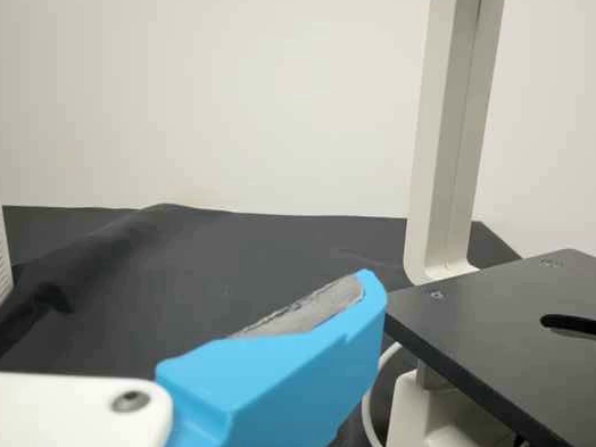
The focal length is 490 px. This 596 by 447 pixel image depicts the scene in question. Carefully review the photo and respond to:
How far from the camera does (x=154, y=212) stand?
1044 mm

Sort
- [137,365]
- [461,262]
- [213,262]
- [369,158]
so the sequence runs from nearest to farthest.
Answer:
[461,262]
[137,365]
[213,262]
[369,158]

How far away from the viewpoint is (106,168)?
3.678ft

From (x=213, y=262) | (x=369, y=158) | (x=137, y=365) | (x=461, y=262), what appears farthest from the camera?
(x=369, y=158)

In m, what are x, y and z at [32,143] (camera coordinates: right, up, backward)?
(-0.584, 0.175, -1.112)

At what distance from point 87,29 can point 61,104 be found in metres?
0.169

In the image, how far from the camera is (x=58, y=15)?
100.7cm

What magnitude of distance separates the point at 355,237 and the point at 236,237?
0.763 ft

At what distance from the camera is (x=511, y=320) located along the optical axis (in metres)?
0.266

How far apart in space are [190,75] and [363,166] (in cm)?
41.0

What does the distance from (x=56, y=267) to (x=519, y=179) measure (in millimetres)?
876

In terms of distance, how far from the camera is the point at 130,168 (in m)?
1.117

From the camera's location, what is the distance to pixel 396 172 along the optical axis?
1081 mm

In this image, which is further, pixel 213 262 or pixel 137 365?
pixel 213 262

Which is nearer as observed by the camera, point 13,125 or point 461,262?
point 461,262

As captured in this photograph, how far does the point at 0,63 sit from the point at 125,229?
0.482 meters

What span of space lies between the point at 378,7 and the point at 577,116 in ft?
1.461

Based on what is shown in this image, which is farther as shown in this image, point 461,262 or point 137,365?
point 137,365

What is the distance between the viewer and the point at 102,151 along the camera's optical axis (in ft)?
3.627

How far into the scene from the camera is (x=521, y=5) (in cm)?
92.5

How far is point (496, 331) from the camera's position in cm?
25.3

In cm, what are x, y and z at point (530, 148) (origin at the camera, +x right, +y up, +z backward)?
(47.4, 15.3, -100.6)

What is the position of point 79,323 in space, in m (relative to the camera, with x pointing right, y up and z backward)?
(-0.273, -0.125, -0.629)
